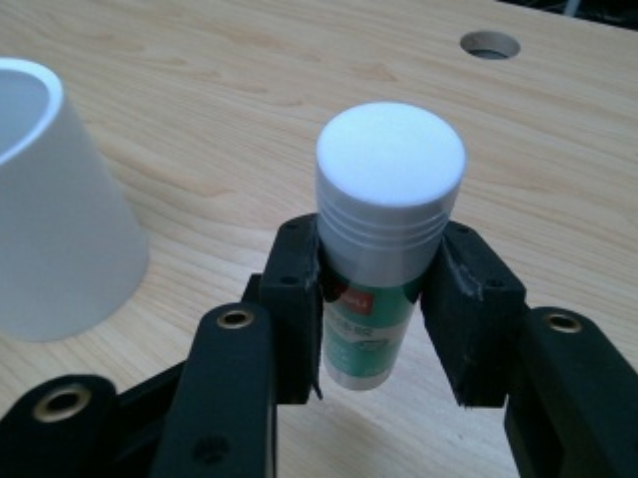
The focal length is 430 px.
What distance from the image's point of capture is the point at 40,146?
154mm

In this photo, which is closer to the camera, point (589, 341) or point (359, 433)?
point (589, 341)

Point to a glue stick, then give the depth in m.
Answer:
[385, 230], 0.074 m

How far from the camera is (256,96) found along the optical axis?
12.91 inches

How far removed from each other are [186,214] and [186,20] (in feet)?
0.832

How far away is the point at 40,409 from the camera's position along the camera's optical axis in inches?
2.23

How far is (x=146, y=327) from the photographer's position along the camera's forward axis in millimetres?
211

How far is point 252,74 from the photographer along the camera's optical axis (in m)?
0.348

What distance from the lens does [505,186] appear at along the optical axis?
0.837 ft

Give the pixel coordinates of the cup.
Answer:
(6, 200)

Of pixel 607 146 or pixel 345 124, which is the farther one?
pixel 607 146

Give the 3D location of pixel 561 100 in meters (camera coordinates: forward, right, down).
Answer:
(0.306, 0.176, -0.101)

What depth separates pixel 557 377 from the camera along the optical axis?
0.058 metres

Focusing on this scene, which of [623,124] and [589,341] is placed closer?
[589,341]

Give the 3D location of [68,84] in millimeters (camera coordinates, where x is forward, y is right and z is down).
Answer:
(354, -200, -124)

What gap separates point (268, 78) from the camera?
1.125 feet

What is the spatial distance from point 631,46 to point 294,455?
0.407 m

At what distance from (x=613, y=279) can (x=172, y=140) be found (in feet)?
0.911

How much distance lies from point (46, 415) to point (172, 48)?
0.389 metres
